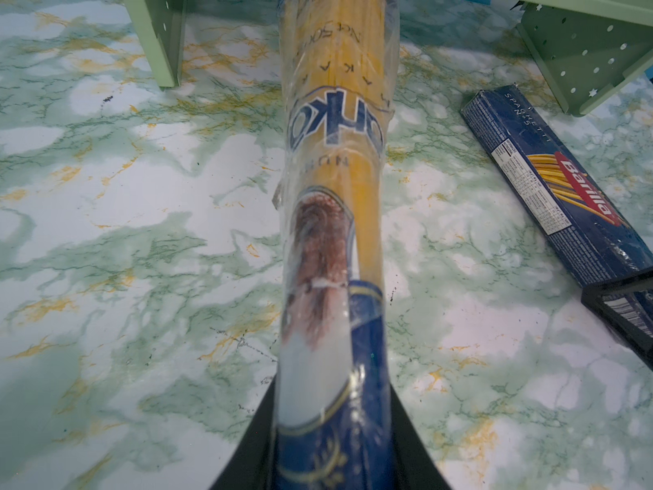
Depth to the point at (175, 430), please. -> 17.1 cm
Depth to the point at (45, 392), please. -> 16.4 cm
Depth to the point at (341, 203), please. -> 7.7 cm
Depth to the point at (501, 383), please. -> 22.1 cm
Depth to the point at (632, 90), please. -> 42.7 cm
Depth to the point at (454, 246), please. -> 25.4 cm
